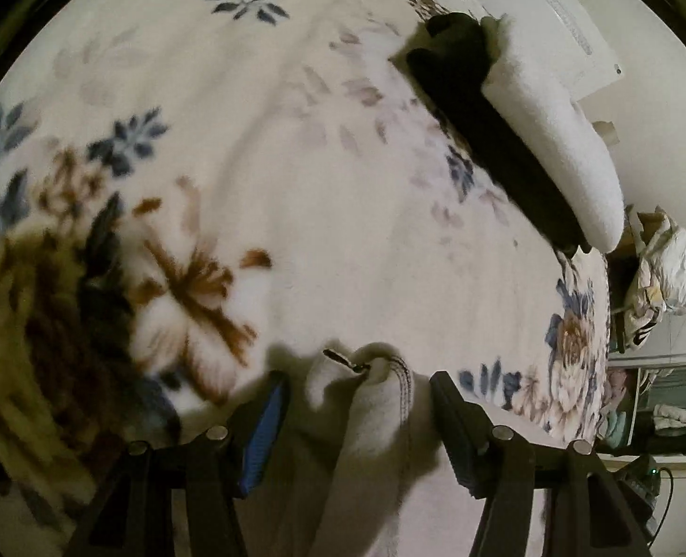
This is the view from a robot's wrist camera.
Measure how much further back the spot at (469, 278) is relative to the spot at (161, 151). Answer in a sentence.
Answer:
From the camera, the spot at (469, 278) is more distant than the spot at (161, 151) by 7.7 cm.
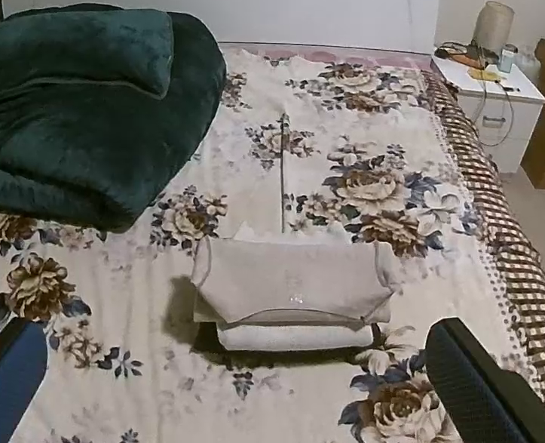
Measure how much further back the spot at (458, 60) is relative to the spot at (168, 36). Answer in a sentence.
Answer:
From the camera, the spot at (458, 60) is more distant than the spot at (168, 36) by 44.5 cm.
